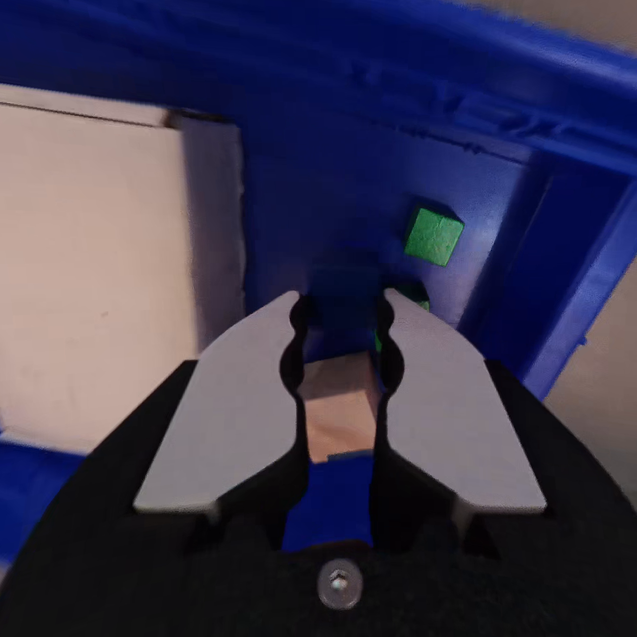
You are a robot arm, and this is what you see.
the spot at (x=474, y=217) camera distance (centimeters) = 16.8
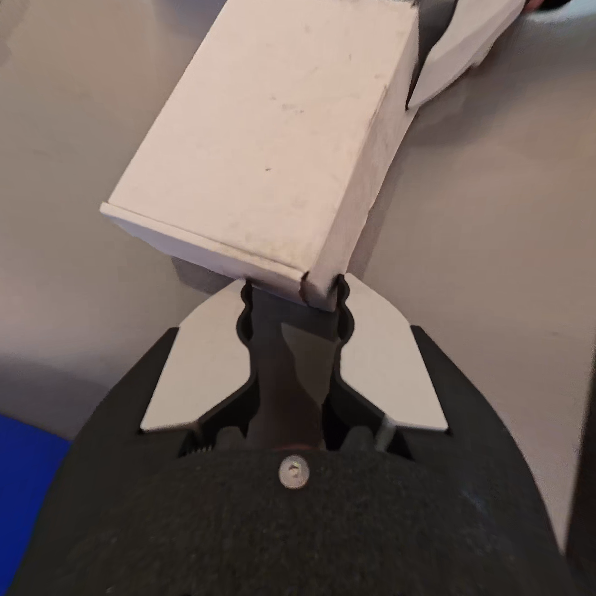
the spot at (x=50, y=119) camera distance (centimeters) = 21.6
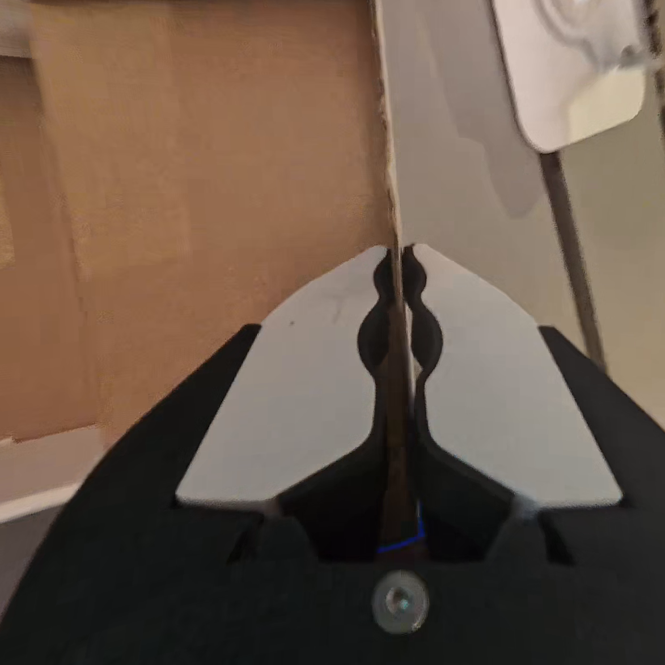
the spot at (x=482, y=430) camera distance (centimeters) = 7.2
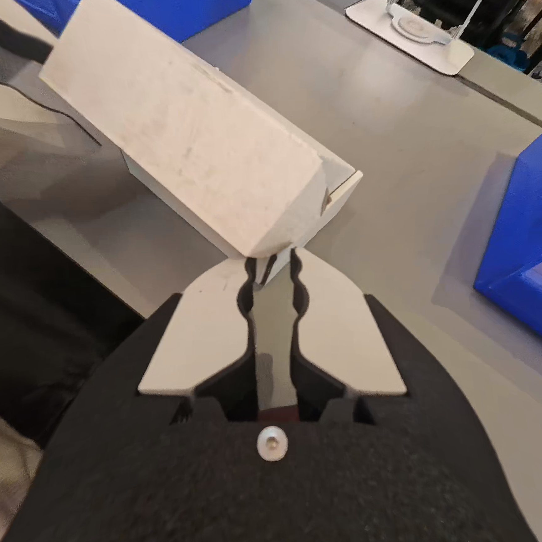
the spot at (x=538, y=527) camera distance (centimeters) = 15.4
